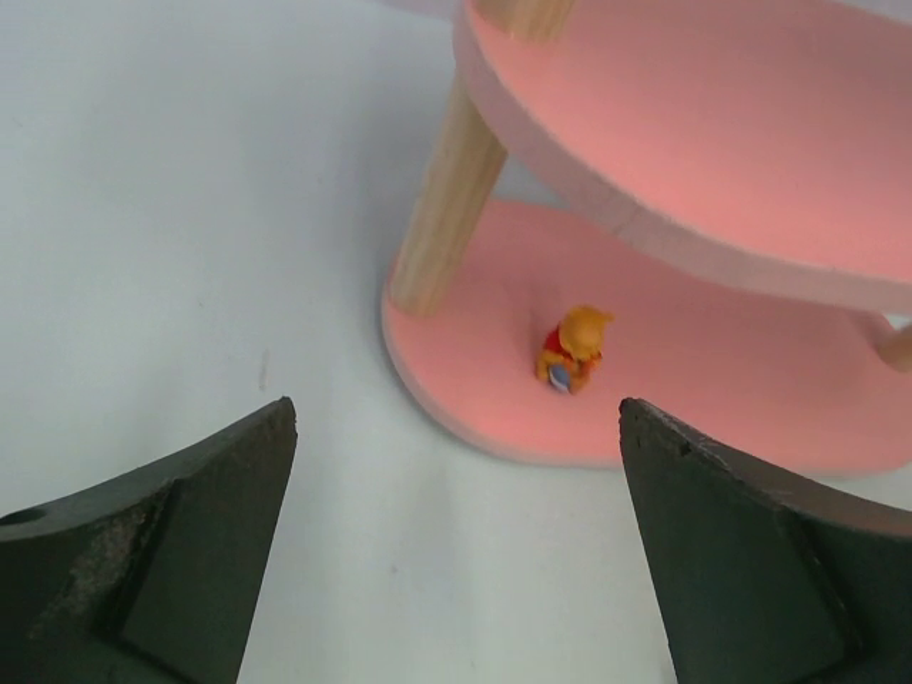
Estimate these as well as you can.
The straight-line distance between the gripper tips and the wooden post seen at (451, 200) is 11.9 centimetres.
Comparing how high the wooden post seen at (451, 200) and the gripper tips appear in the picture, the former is higher.
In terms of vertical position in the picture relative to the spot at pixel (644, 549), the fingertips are further up.
